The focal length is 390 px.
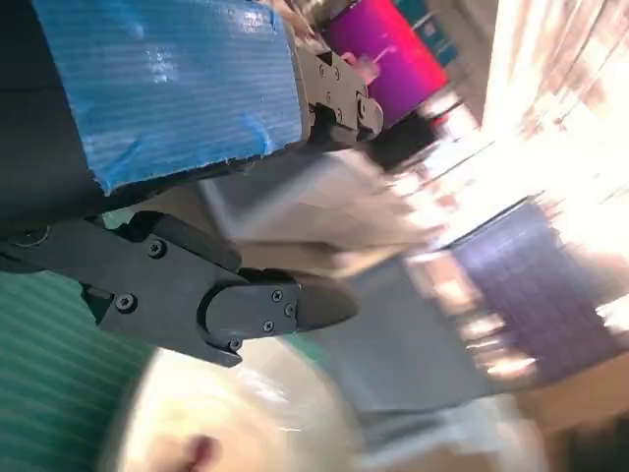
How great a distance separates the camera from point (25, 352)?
22.6cm

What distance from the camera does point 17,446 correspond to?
0.654 feet

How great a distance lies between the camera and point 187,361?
0.330m

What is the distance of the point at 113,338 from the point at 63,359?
42mm

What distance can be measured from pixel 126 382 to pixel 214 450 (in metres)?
0.093

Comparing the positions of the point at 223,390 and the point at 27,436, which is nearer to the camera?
the point at 27,436

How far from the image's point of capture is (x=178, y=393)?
0.304 metres

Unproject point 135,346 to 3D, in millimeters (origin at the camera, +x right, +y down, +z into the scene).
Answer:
(-137, 83, 295)

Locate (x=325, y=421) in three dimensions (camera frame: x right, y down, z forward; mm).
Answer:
(13, 187, 393)

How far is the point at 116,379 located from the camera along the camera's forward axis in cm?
26.7

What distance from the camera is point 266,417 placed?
38.6 cm

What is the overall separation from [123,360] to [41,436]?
0.239 ft

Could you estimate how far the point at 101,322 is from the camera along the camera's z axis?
2.91 inches

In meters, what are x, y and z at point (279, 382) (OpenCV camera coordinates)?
(-0.036, 0.154, 0.414)

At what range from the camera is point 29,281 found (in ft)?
0.820

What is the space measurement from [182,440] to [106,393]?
0.068m

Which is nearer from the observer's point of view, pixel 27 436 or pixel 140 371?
pixel 27 436

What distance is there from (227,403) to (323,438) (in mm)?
107

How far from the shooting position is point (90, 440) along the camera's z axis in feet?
0.760

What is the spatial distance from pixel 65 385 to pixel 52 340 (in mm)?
30
